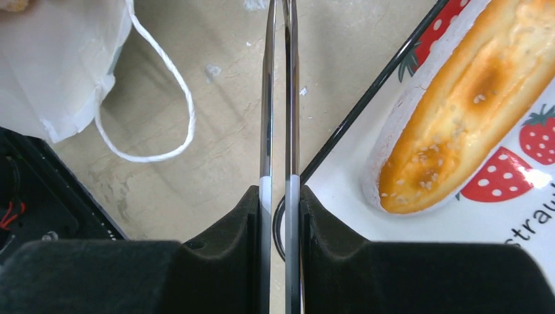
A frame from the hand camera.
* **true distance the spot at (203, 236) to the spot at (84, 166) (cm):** 27.4
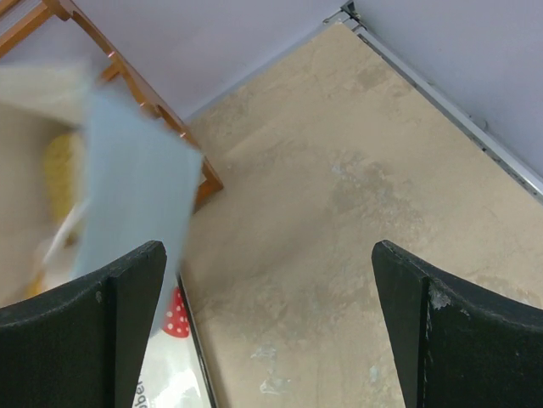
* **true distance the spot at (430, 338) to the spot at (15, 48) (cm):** 57.6
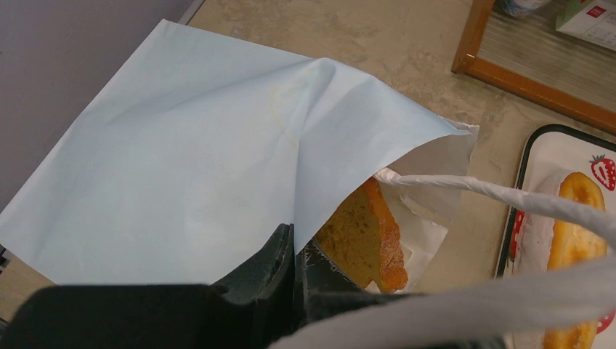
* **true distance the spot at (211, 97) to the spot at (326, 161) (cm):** 15.3
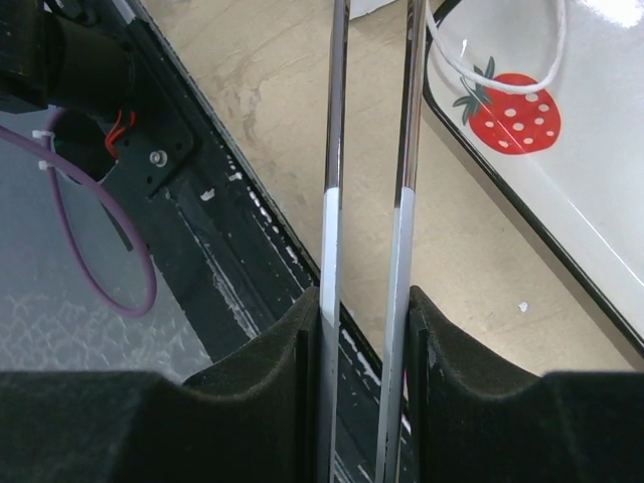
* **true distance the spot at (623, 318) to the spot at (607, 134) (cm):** 9.8
